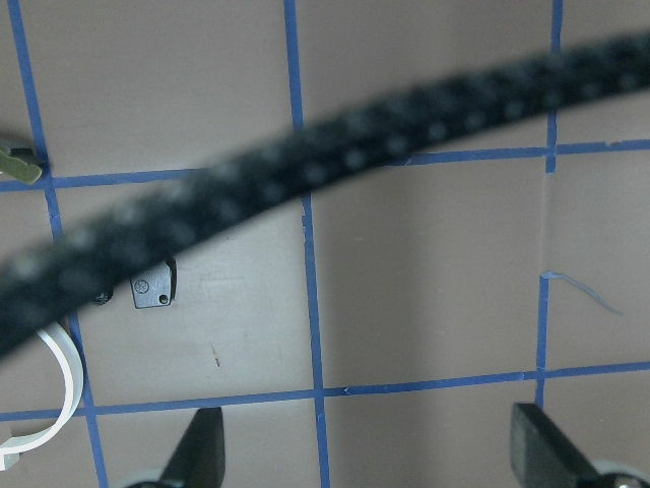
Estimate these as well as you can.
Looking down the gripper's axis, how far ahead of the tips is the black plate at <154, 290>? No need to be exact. 12 in
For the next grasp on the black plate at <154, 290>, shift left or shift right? left
